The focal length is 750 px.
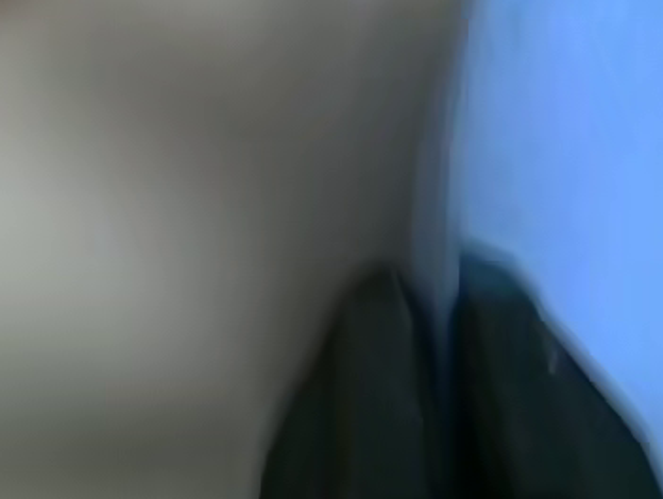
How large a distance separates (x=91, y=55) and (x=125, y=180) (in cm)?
1.9

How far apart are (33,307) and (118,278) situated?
0.036 feet

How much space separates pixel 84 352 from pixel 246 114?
4.1 centimetres

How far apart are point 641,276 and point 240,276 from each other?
69mm

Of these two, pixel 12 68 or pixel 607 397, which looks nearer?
pixel 607 397

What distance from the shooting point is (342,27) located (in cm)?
12.1

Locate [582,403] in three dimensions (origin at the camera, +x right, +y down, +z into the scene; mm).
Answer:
(23, 14, 69)

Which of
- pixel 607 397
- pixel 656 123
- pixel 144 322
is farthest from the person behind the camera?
pixel 656 123

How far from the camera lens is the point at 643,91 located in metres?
0.135

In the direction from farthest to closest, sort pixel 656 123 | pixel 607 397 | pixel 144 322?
pixel 656 123 → pixel 144 322 → pixel 607 397

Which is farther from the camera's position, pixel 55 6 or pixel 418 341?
pixel 55 6

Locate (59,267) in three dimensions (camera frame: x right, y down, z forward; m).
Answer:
(-0.035, 0.002, 0.096)

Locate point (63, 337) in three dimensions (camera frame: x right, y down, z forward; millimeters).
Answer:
(-34, 11, 94)

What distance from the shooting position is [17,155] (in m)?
0.097

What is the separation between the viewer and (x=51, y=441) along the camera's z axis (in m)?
0.090

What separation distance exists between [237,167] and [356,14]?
3.6 cm

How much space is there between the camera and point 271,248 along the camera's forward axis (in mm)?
107

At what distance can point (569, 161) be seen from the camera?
0.122 metres

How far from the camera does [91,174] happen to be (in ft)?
0.329

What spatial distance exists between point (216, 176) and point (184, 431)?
0.036m

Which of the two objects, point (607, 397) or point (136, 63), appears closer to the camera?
point (607, 397)

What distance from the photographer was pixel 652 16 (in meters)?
0.139

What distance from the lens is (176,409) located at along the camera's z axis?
0.096 meters
